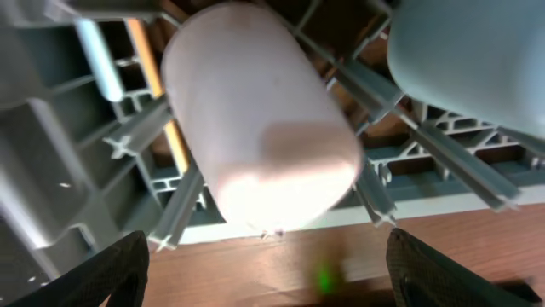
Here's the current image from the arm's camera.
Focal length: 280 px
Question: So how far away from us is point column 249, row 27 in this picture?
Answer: About 11.9 cm.

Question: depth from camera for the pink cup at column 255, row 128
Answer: About 9.3 cm.

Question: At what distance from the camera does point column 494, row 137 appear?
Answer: About 19.0 cm.

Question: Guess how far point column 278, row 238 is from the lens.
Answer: About 25.6 cm.

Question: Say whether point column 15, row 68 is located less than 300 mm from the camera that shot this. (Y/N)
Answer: Y.

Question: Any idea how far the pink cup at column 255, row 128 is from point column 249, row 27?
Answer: About 5.3 cm.

